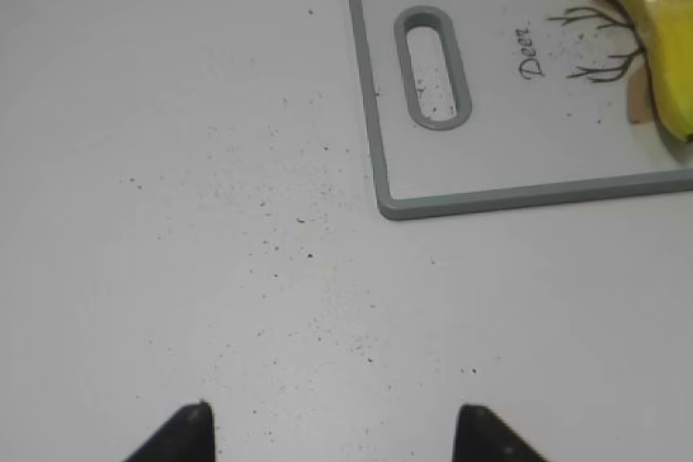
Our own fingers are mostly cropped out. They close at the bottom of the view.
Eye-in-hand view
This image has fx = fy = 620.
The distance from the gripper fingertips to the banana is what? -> 37.8 centimeters
